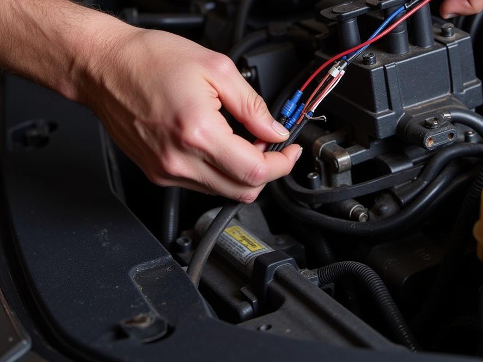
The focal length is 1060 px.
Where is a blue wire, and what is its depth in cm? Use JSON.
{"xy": [390, 20], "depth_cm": 79.4}
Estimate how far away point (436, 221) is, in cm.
81.9
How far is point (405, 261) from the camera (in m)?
0.773
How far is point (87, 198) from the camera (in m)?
0.825
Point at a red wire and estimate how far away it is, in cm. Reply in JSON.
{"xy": [381, 34], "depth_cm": 78.7}
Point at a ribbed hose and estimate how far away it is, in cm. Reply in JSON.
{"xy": [375, 293], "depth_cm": 73.2}
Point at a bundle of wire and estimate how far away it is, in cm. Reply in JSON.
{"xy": [309, 108], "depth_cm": 78.4}
